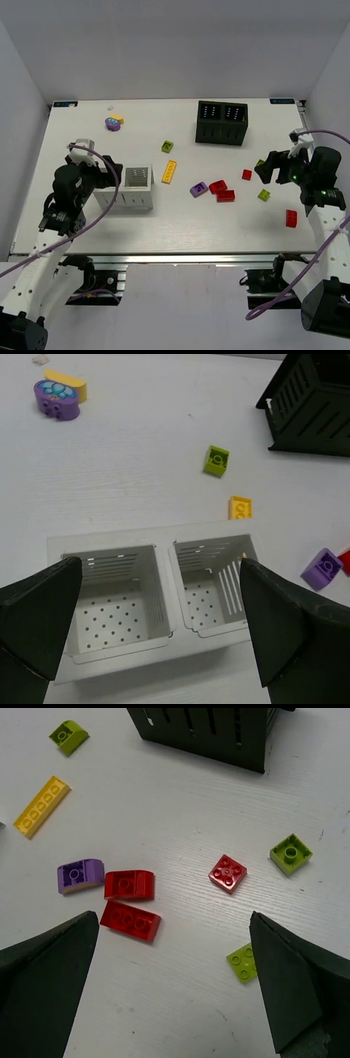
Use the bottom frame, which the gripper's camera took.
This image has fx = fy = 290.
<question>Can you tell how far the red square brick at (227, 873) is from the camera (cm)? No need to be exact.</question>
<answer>32</answer>
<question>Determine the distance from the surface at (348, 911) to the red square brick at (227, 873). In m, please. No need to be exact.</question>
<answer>0.13</answer>
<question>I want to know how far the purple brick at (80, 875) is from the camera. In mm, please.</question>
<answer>368</answer>
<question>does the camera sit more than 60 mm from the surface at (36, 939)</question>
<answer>Yes</answer>
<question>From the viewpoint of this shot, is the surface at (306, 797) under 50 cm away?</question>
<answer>Yes</answer>
